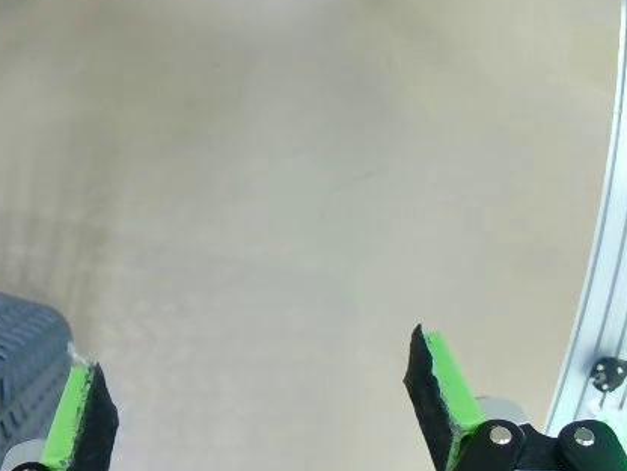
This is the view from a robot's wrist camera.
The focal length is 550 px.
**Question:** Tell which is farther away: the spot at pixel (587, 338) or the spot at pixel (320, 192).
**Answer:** spot at pixel (587, 338)

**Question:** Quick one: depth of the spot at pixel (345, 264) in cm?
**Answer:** 31.3

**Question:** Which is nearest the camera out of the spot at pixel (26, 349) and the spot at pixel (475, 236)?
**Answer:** spot at pixel (26, 349)

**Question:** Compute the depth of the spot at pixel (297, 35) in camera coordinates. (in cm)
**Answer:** 29.6

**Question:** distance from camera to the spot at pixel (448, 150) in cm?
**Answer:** 31.1

